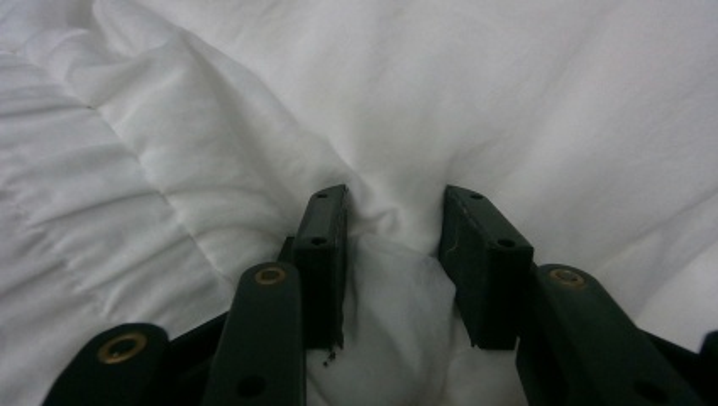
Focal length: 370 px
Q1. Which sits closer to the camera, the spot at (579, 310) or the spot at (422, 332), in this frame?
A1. The spot at (579, 310)

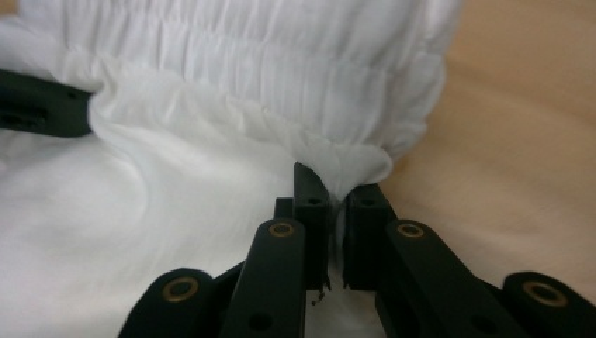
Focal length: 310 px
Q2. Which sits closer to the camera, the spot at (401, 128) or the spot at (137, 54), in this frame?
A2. The spot at (401, 128)

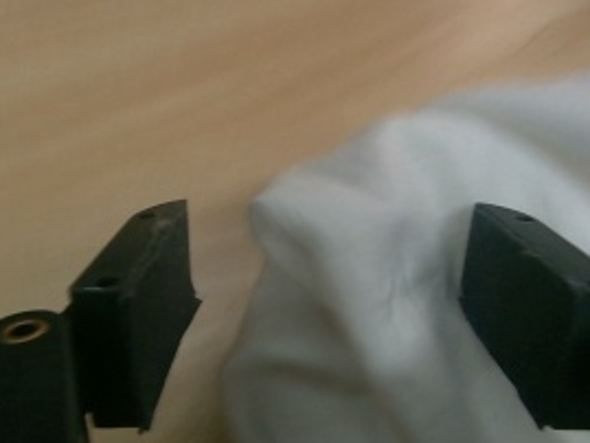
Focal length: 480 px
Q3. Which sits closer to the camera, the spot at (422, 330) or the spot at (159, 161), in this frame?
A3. The spot at (422, 330)

